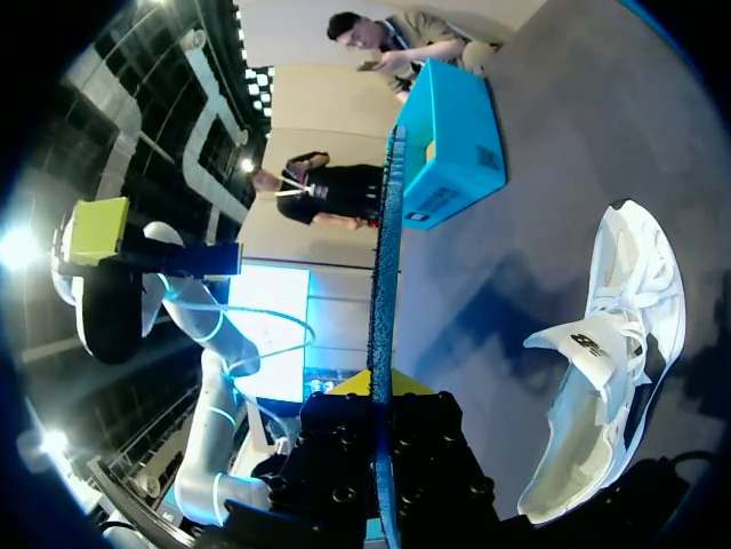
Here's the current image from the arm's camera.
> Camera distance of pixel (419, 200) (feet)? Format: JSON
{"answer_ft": 1.6}
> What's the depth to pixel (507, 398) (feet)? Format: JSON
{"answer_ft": 1.0}
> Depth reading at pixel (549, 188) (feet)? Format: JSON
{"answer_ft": 0.8}
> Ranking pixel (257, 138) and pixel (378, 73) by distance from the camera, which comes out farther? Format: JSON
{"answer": "pixel (257, 138)"}
